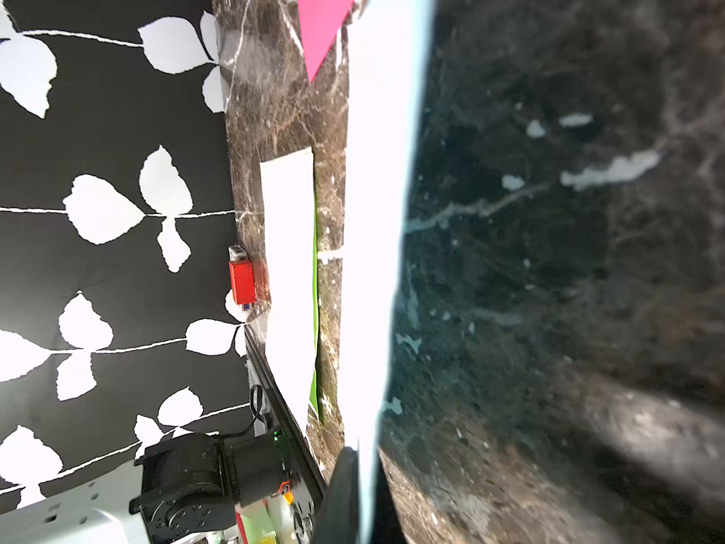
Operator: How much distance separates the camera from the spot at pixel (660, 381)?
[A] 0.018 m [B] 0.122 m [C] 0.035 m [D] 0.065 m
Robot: D
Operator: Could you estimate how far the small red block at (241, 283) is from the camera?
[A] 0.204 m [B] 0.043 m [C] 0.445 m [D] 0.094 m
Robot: C
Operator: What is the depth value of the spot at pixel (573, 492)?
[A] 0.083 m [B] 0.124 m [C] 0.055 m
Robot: A
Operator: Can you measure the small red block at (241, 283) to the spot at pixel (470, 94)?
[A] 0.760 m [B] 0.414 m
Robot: B
